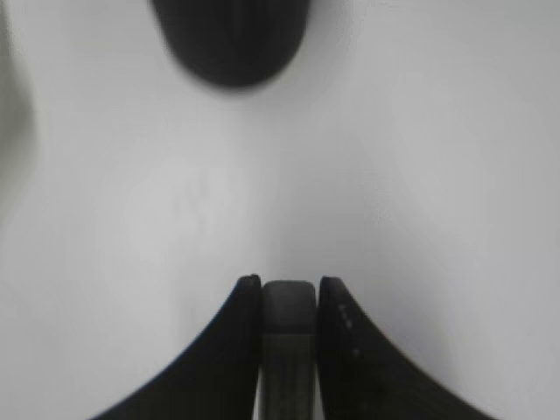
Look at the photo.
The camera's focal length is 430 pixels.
Question: Camera distance of the grey eraser at (289, 319)? Reply in plain English.
Answer: 10.8cm or so.

Question: how far is the grey eraser at (289, 319) from the spot at pixel (157, 176) in real life
Reply in plain English.
Answer: I get 13.3cm.

Question: The spot at pixel (199, 402) is how far from the camera? Reply in plain English.
Answer: The spot at pixel (199, 402) sits about 6.4cm away.

Question: How far back from the lens is the spot at pixel (246, 241)? Reply in plain English.
Answer: It's about 21.6cm away.

Question: Depth check: which is nearer the camera, the spot at pixel (92, 17) or the spot at pixel (351, 361)? Reply in plain English.
Answer: The spot at pixel (351, 361), I think.

Question: Please report the distance between the lens and the spot at pixel (61, 292). Reply in plain English.
Answer: 21.0cm from the camera.

